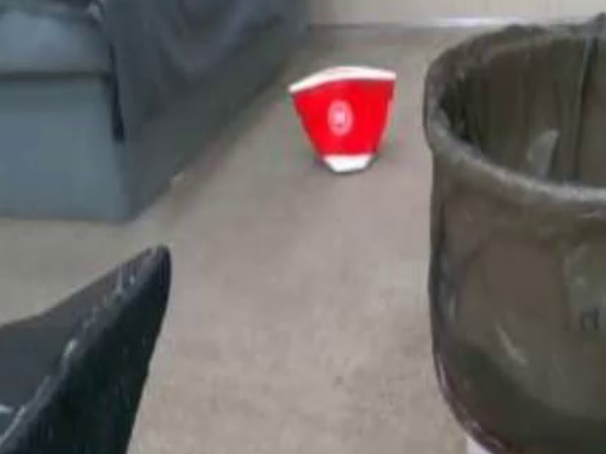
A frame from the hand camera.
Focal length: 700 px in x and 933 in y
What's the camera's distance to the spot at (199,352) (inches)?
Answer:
About 29.8 in.
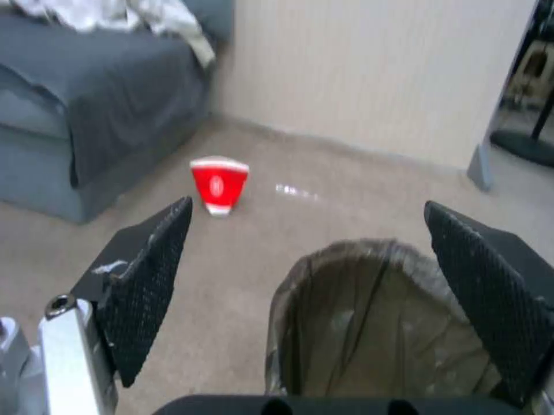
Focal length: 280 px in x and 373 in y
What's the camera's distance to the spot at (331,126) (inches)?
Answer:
About 50.8 in.
